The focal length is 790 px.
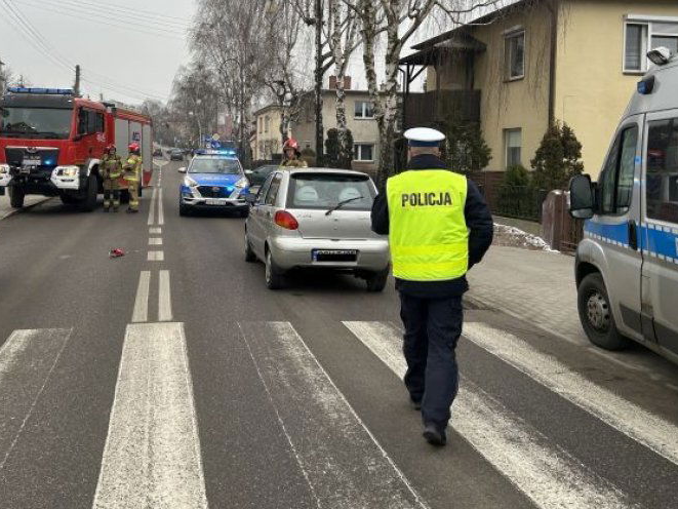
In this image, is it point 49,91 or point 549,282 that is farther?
point 49,91

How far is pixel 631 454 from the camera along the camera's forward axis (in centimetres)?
460

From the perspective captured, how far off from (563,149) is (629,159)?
43.1 feet

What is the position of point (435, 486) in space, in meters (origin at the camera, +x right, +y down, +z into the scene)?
(0.48, 1.17, 4.03)

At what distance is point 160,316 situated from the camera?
26.7ft

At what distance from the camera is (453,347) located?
481cm

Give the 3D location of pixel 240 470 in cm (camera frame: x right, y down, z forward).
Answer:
(-52, 113, 413)

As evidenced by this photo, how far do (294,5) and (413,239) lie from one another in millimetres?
27620

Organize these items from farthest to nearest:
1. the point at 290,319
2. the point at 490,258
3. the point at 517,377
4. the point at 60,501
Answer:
the point at 490,258, the point at 290,319, the point at 517,377, the point at 60,501

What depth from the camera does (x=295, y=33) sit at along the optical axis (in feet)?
115

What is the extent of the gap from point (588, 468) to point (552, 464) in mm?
182

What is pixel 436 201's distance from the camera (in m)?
4.68

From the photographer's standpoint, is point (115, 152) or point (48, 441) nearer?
point (48, 441)

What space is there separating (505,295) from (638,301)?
4.30m

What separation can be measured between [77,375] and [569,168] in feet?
51.9

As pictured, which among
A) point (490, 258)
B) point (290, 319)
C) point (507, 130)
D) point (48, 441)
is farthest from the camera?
point (507, 130)

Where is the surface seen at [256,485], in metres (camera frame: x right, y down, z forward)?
(-0.41, 1.15, 3.94)

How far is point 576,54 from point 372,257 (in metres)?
17.5

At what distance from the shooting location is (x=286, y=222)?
9.70 m

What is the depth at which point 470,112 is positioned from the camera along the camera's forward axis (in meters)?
28.4

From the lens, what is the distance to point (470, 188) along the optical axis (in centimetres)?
476

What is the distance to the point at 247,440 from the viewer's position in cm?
457

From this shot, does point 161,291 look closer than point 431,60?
Yes
